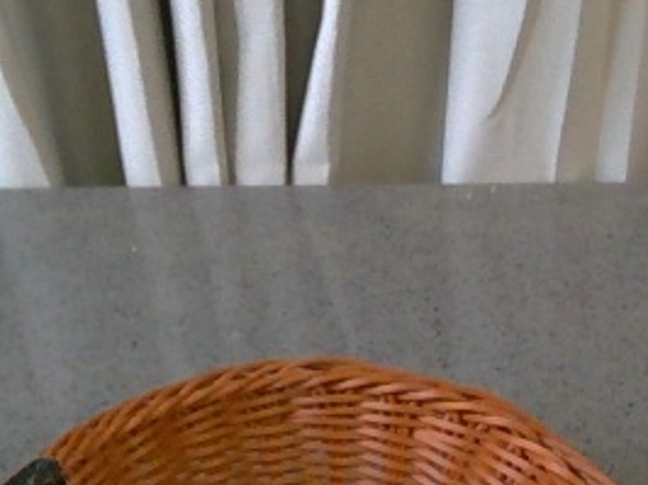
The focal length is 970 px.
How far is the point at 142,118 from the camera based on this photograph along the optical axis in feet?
2.073

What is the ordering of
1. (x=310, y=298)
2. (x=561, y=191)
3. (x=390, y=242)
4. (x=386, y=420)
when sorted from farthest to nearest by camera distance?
1. (x=561, y=191)
2. (x=390, y=242)
3. (x=310, y=298)
4. (x=386, y=420)

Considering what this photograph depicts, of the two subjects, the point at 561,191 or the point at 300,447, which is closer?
the point at 300,447

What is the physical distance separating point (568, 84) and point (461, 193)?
99 millimetres

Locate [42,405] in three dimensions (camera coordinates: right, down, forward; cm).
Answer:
(-13.5, 7.9, 47.4)

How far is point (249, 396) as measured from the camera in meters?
0.373

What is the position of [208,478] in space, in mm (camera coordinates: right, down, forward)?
(-44, 91, 373)

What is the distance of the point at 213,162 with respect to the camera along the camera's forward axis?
644mm

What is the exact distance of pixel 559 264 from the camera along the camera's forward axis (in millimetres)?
552

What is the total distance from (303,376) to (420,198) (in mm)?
272

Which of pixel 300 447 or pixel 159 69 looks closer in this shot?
pixel 300 447

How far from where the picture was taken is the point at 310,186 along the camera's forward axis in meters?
0.647

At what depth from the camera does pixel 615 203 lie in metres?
0.609

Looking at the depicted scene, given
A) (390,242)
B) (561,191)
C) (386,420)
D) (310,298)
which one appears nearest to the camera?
(386,420)

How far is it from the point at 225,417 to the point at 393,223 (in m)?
0.257

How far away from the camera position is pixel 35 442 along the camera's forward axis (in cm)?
45.1

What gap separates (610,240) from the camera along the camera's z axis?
57.2 cm

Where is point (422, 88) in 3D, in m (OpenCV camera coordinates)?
(0.064, -0.099, 0.628)

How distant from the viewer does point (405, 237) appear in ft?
1.920

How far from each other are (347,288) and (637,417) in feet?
0.580

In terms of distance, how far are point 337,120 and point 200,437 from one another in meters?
0.298

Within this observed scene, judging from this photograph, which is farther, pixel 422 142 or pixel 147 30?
pixel 422 142

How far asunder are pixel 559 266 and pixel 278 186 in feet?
0.653
